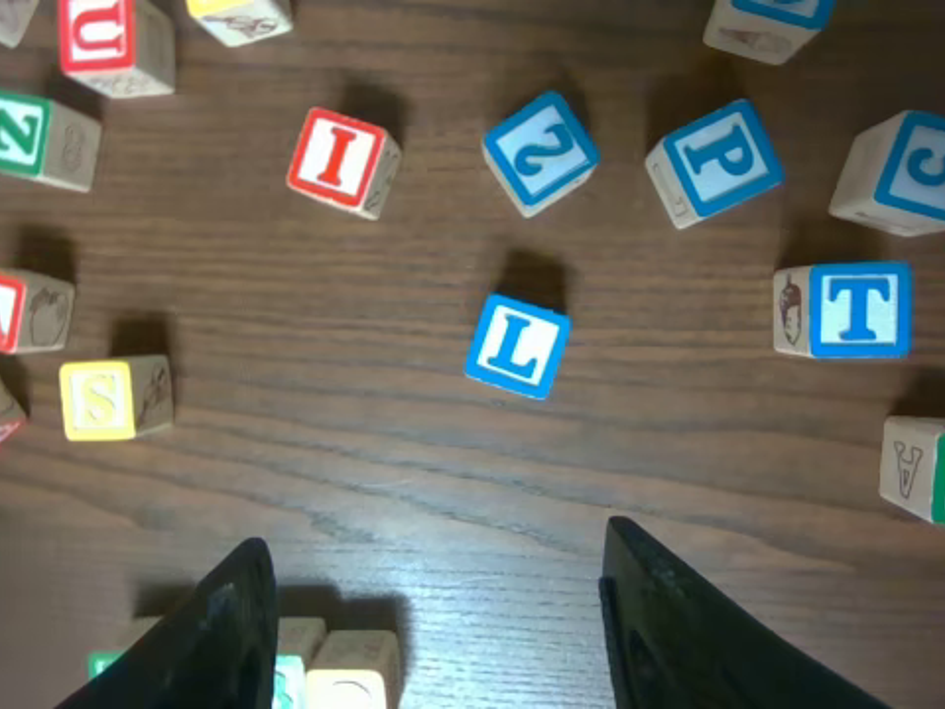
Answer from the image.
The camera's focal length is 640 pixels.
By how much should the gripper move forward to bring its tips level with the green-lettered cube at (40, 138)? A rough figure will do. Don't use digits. Eighteen centimetres
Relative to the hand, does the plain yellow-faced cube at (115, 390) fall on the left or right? Left
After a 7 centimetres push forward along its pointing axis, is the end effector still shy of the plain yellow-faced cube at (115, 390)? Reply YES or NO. YES
